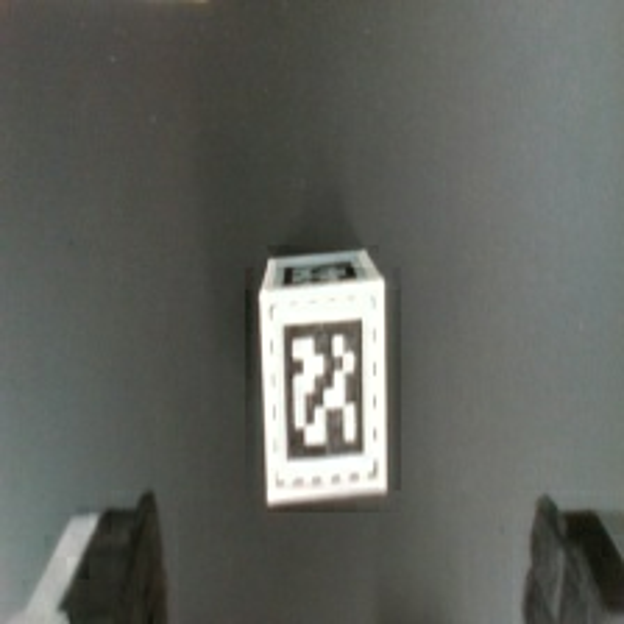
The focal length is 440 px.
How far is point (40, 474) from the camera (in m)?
0.141
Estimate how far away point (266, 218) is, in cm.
13.6
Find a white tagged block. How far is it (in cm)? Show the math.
Location: (324, 316)
Opposite edges: (262, 380), (382, 376)
Size in pixels = √((382 − 262)² + (380 − 376)²) = 120 px
Physical size ≈ 3.0 cm
Depth = focal length × physical size ÷ size in pixels = 440 × 3.0 ÷ 120 = 11.0 cm
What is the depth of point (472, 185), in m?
0.138
